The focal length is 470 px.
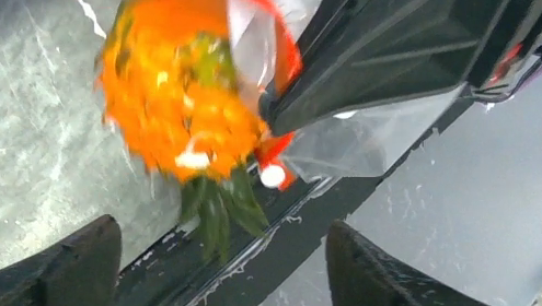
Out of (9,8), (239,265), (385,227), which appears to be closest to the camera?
(9,8)

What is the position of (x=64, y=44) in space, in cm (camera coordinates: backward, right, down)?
(-31.1, -14.0, -7.3)

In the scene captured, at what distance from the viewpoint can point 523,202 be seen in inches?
26.33

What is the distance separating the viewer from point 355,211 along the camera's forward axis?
1.594ft

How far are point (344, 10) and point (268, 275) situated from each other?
0.32 m

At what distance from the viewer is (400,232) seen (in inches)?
20.93

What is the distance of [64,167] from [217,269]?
0.519ft

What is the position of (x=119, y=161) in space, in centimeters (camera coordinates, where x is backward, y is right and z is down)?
(-34.7, -11.3, 0.6)

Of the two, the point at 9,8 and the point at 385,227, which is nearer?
the point at 9,8

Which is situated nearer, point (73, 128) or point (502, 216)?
point (73, 128)

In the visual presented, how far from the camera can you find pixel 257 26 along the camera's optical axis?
155 millimetres

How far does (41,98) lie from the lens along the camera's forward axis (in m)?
0.31

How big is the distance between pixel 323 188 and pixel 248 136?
290mm

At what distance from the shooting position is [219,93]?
0.538 ft

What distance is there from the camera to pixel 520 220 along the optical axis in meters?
0.67

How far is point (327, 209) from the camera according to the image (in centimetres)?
46.4

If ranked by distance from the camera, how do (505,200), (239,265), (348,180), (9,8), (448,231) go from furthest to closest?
(505,200)
(448,231)
(348,180)
(239,265)
(9,8)

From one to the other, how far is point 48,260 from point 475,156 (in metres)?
0.57

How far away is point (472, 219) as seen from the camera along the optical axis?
0.60 m

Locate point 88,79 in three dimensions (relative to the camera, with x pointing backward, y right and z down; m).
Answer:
(-0.324, -0.128, -0.052)

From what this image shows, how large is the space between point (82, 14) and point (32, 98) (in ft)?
0.22

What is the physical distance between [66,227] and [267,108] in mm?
229

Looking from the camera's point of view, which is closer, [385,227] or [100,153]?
[100,153]
